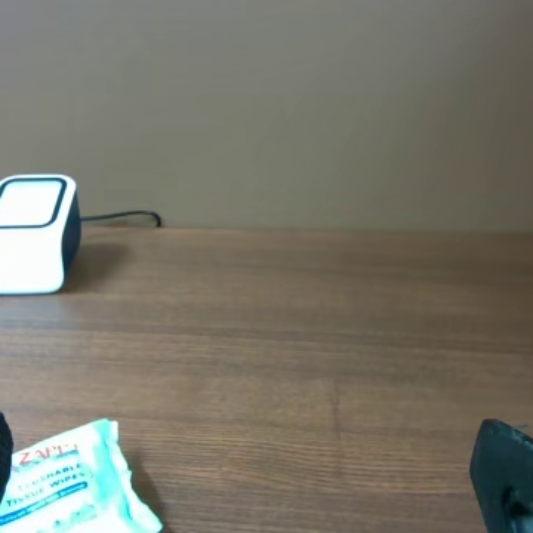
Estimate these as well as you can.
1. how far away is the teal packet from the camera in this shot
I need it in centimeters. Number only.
24.6
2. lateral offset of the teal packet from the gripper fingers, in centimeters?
left 8.9
